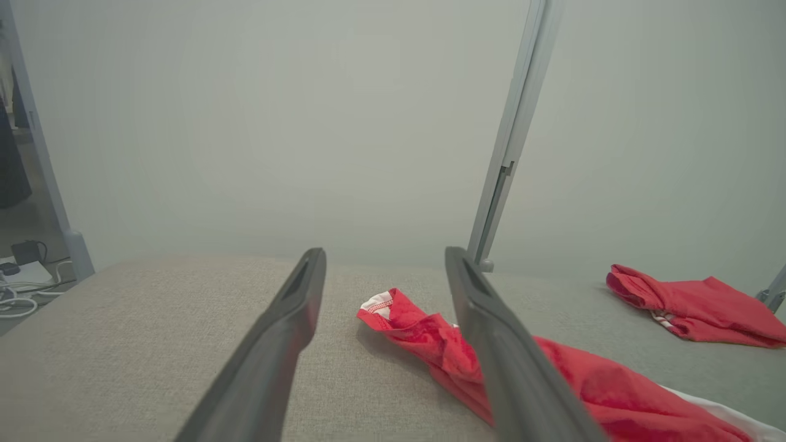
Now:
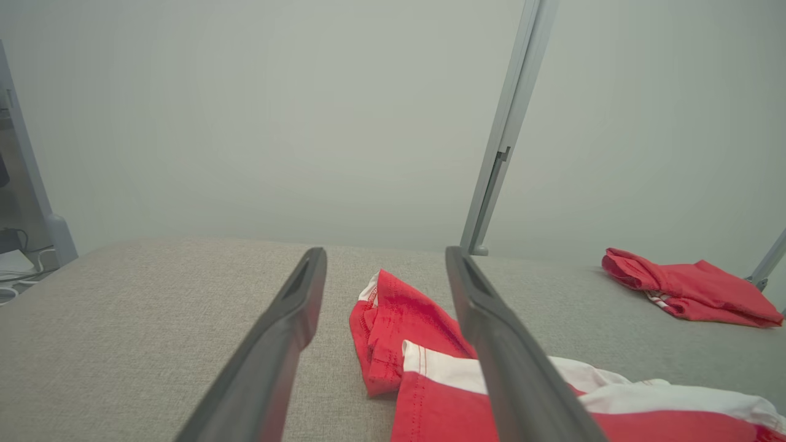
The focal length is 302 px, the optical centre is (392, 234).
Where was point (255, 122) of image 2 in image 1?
[263, 141]
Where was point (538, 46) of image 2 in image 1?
[541, 63]
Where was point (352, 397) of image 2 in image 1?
[345, 420]
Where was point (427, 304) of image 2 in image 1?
[422, 328]
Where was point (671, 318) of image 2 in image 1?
[675, 339]
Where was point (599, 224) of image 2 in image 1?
[606, 237]
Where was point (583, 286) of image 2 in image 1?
[585, 305]
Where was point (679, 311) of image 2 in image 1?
[683, 331]
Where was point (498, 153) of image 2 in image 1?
[502, 168]
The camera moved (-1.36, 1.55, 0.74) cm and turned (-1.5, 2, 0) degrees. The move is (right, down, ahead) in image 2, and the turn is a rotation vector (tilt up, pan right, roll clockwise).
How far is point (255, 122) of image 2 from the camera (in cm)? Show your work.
Match in image 1: (263, 141)
Lens distortion: small
Corrected for the turn = (263, 141) rotated by (1.5, -2, 0) degrees = (249, 131)
Parallax in y = 131 - 122 = 9 px, too small to triangulate
Depth by eye: about 61.0 cm
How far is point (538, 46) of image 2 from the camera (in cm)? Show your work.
Match in image 1: (541, 63)
Lens distortion: small
Corrected for the turn = (541, 63) rotated by (1.5, -2, 0) degrees = (530, 55)
Parallax in y = 55 - 46 = 9 px, too small to triangulate
Depth by eye: about 60.6 cm
